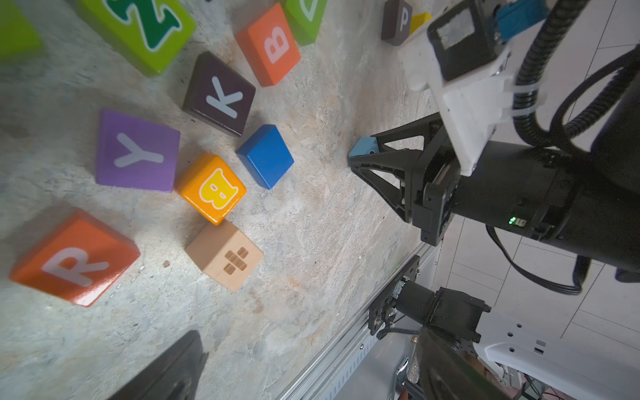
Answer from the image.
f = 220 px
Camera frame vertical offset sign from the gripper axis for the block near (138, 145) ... Up
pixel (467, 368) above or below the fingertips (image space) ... Below
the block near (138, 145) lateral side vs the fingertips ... Left
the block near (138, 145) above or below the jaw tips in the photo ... Above
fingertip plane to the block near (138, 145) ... 3.8 cm
